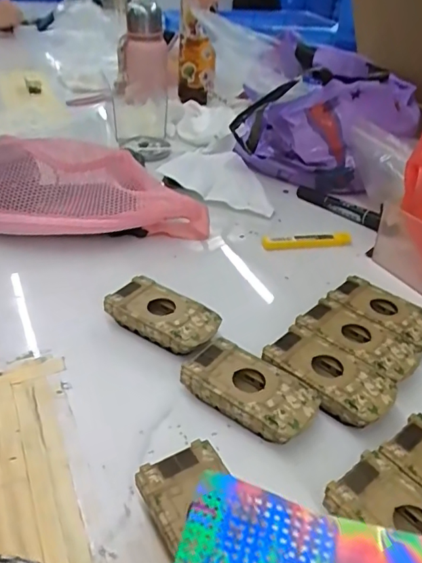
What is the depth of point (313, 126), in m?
0.648
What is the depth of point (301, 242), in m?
0.562
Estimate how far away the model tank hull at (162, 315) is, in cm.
43.2
